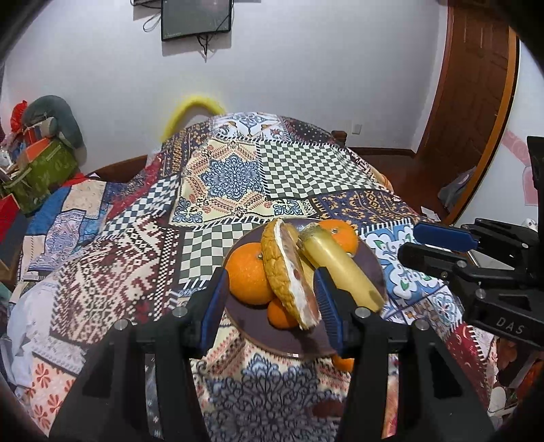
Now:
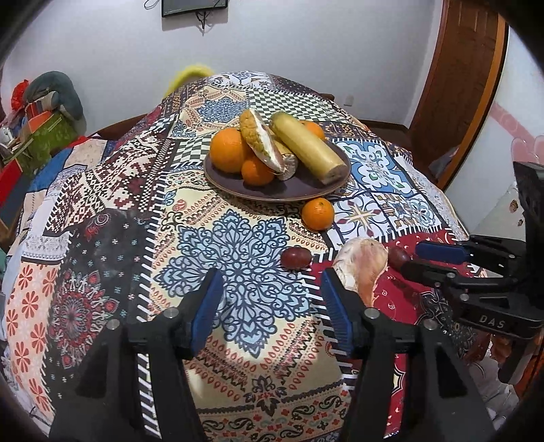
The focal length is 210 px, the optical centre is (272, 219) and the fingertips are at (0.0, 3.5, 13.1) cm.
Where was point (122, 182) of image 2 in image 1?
[127, 310]
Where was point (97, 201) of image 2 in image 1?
[102, 325]
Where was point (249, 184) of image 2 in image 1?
[276, 325]
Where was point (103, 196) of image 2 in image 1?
[108, 320]
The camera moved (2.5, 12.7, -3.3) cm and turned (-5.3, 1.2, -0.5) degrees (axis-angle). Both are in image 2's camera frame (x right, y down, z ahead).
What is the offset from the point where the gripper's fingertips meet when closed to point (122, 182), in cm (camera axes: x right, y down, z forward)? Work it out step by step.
Match in image 1: (127, 310)
Lens distortion: too large to triangulate
Depth ≈ 20.8 cm
Right of the camera ≈ -18.6 cm
Down from the camera ≈ -4.6 cm
Offset = (right, down, depth) − fingertips = (-18.6, -4.6, 20.8) − (0.0, 3.5, 13.1) = (-18.6, -8.1, 7.7) cm
Between the fingers? no
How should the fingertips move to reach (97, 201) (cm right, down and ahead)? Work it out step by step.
Match in image 1: (102, 325)
Lens distortion: too large to triangulate
Depth ≈ 19.4 cm
Right of the camera ≈ -22.2 cm
Down from the camera ≈ -2.3 cm
Offset = (right, down, depth) − fingertips = (-22.2, -2.3, 19.4) − (0.0, 3.5, 13.1) = (-22.2, -5.8, 6.3) cm
Between the fingers? no
